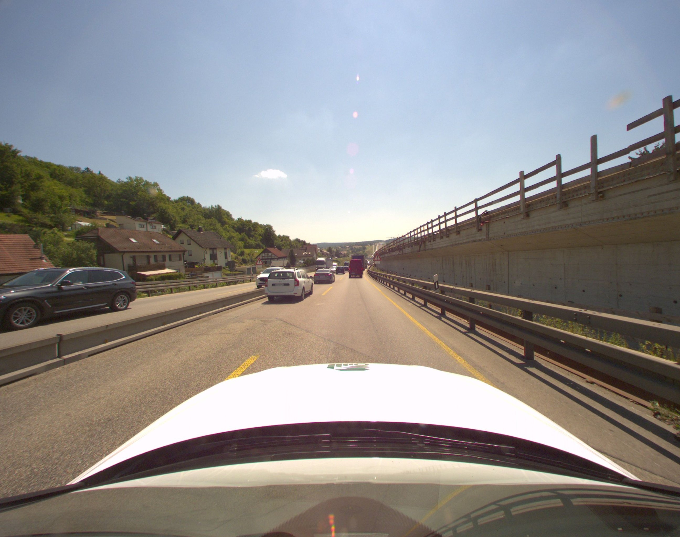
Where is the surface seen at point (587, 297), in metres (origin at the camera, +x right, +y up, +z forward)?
(8.02, -0.99, 8.40)

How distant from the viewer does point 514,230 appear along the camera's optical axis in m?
10.3

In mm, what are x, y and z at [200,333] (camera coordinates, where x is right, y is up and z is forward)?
(-3393, -1541, 5962)

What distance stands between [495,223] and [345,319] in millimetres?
8690

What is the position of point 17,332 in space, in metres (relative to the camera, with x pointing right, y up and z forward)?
(-8.38, -1.66, 6.52)

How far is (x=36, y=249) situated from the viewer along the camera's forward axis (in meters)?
30.9

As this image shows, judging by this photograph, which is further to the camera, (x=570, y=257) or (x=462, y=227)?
(x=462, y=227)

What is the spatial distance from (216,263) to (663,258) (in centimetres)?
7643

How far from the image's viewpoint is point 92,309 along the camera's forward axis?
8.73m

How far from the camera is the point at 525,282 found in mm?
11296

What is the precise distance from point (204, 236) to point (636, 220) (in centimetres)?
7873

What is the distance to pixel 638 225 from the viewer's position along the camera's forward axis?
6230mm

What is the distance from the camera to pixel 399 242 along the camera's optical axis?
32.7 meters

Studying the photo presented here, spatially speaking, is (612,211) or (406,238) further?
(406,238)

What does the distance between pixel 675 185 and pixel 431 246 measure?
1521cm

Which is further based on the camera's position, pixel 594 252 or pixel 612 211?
pixel 594 252

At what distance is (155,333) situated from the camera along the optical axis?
6068 millimetres

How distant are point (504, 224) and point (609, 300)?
4475mm

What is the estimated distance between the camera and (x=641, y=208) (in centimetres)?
588

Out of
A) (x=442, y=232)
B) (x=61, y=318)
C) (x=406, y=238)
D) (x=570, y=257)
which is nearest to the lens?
(x=61, y=318)

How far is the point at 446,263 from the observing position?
20.5m

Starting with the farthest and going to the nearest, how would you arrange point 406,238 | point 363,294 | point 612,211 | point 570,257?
point 406,238 → point 363,294 → point 570,257 → point 612,211

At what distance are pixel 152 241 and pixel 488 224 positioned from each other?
5269 centimetres
